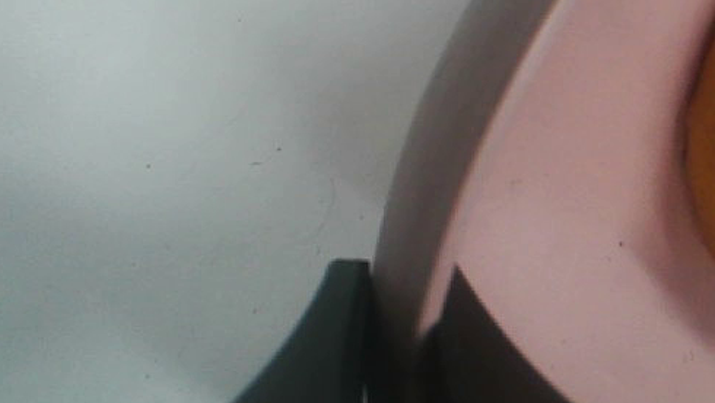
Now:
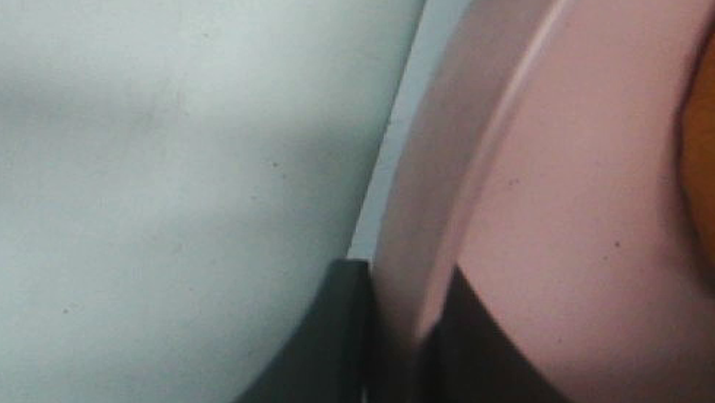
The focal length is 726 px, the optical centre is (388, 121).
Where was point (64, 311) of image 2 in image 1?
hidden
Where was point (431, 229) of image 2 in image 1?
moved
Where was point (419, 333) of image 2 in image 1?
moved
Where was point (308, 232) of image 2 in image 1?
out of view
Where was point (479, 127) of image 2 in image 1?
moved
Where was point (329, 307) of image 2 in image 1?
on the gripper
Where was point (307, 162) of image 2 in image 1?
out of view
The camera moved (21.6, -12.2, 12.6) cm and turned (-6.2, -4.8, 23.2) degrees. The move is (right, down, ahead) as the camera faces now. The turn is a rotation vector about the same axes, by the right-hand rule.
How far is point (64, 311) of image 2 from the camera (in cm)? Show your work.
In image 1: hidden, so can't triangulate
Estimated depth ≈ 17.6 cm
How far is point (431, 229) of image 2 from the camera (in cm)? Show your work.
In image 1: it moved, so can't triangulate
Estimated depth ≈ 9.3 cm
